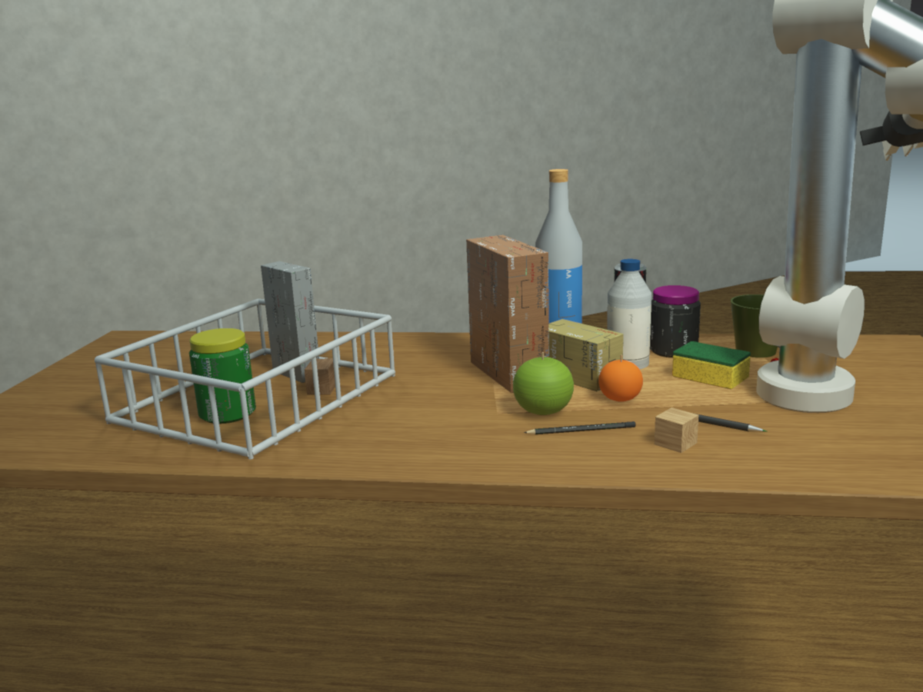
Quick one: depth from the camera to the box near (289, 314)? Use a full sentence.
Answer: The estimated depth of the box near (289, 314) from the camera is 1.30 m.
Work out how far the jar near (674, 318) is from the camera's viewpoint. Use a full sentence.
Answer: The distance between the camera and the jar near (674, 318) comes out to 1.34 m.
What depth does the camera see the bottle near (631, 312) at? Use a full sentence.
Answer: The range from the camera to the bottle near (631, 312) is 1.29 m.
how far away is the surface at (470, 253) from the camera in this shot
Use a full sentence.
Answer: The distance between the lens and the surface at (470, 253) is 1.31 m.
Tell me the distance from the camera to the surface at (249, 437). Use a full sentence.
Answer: In this image, the depth of the surface at (249, 437) is roughly 1.06 m.
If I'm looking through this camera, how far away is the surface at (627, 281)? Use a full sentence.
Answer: Looking through the camera, the surface at (627, 281) is about 1.29 m away.
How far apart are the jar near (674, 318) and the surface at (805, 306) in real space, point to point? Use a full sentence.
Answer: Between the jar near (674, 318) and the surface at (805, 306), the distance is 0.25 m.
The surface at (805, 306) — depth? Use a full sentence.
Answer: Relative to the camera, the surface at (805, 306) sits at a depth of 1.11 m.
